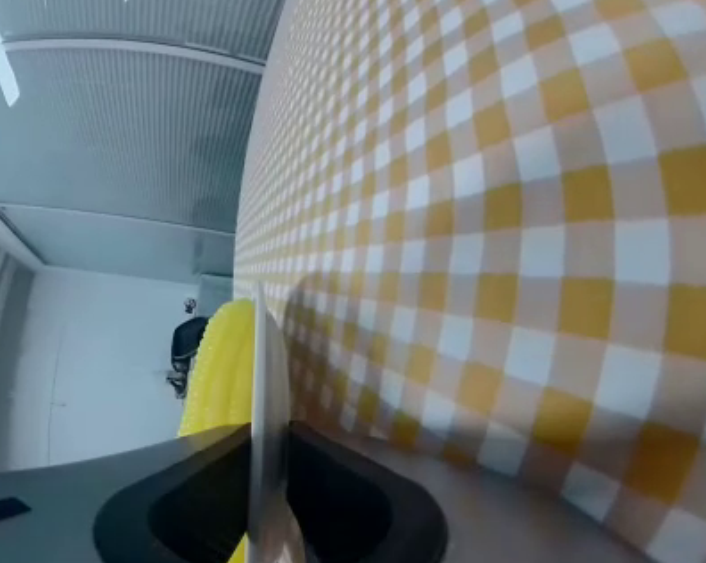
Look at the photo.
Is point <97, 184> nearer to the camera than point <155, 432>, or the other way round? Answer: point <97, 184>
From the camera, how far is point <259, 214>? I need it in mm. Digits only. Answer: 320
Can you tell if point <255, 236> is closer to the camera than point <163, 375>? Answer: yes
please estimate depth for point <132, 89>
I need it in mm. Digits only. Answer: 631
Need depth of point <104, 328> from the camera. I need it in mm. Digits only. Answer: 1782
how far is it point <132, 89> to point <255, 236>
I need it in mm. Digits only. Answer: 942
